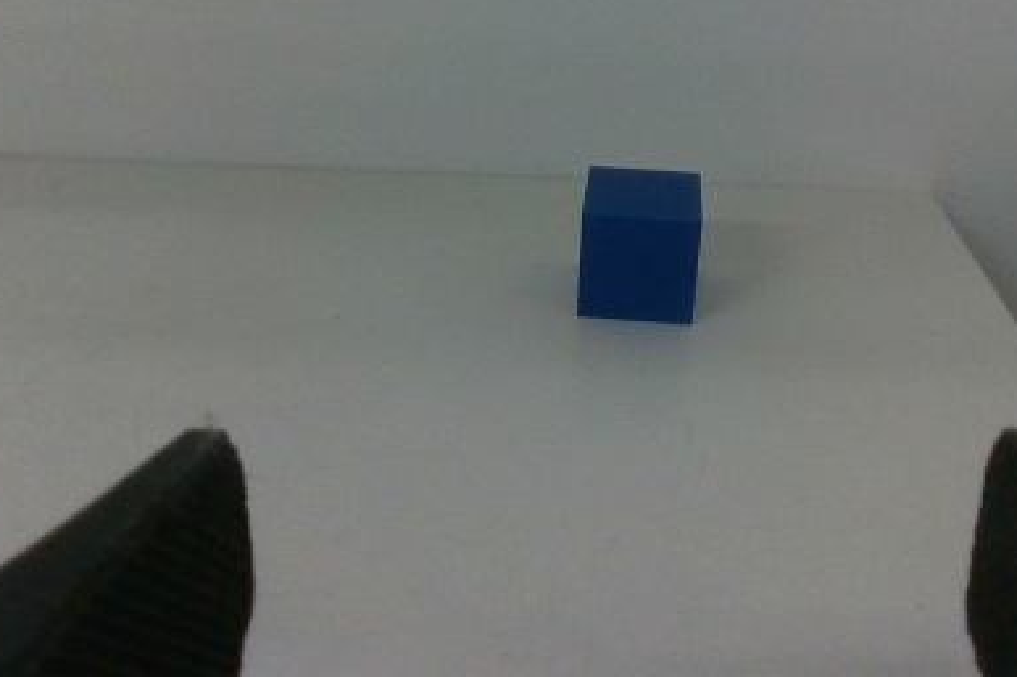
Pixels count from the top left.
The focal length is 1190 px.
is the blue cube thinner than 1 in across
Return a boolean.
false
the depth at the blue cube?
Its depth is about 19.6 in.
